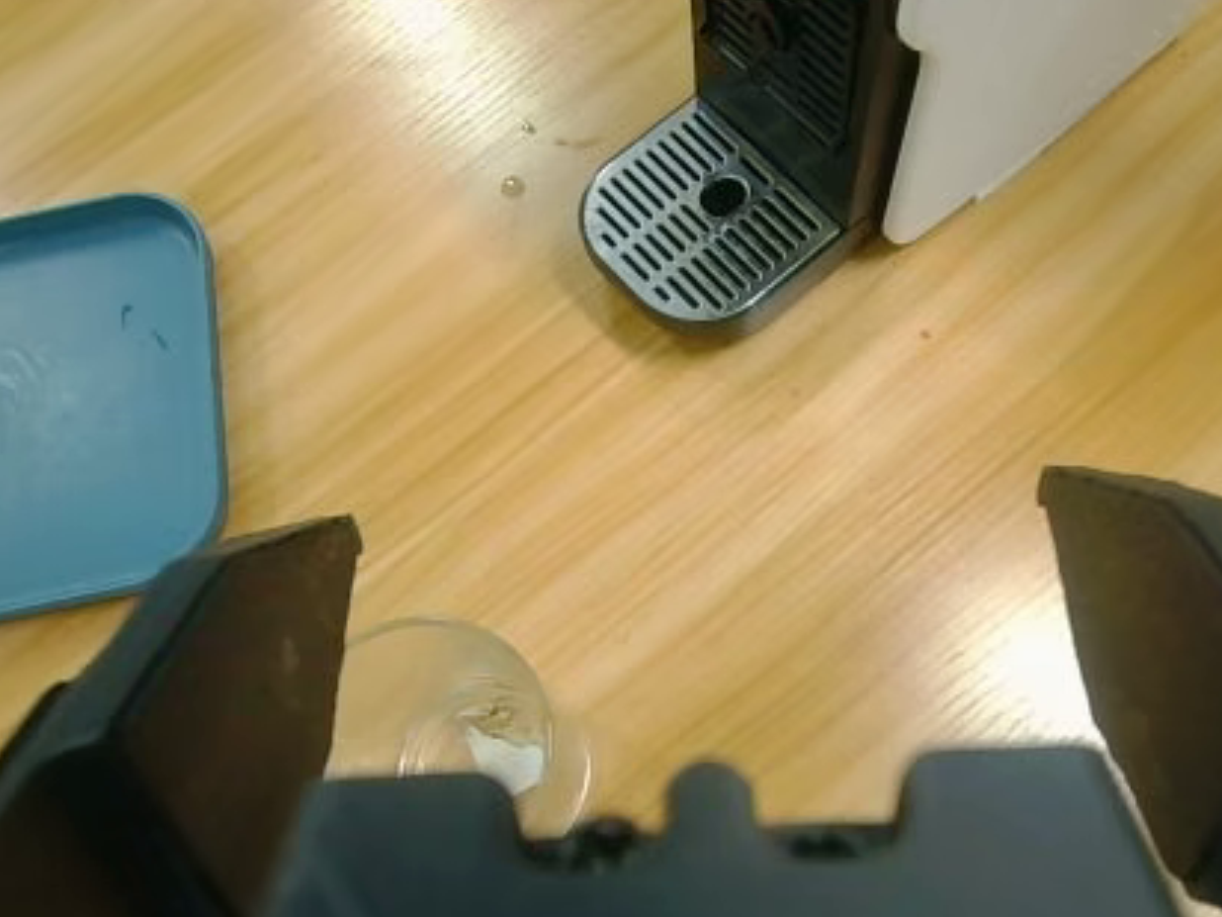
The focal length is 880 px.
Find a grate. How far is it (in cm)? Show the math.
Location: (689, 215)
Edge pixels: (632, 290), (764, 158)
Span in the image = sqrt((764 - 632)**2 + (290 - 158)**2) = 187 px
True span ~ 7.4 cm
Distance = focal length * true span / span in the image = 880 * 7.4 / 187 = 34.8 cm
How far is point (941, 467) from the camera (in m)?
0.328
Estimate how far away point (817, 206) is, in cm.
32.9
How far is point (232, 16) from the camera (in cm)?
39.5
